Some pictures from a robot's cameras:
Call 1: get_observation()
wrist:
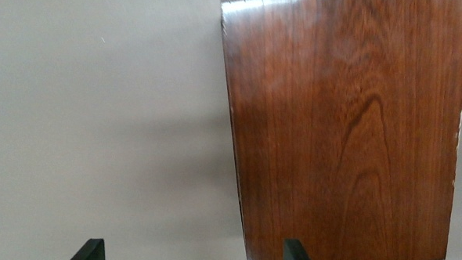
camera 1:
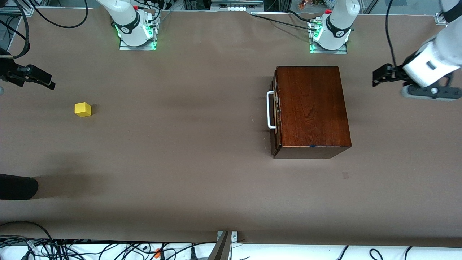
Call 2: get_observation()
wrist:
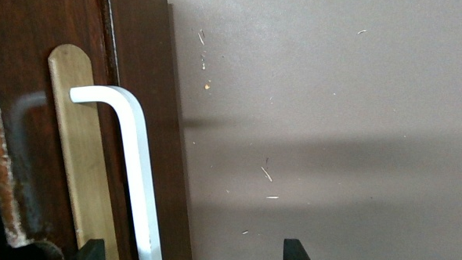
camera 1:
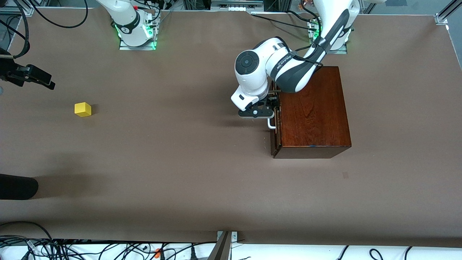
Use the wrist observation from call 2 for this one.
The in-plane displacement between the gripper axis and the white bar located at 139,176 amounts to 26 mm left and 42 mm up.
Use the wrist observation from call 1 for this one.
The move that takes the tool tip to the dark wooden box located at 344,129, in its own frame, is 157 mm right, 50 mm up and 183 mm forward.
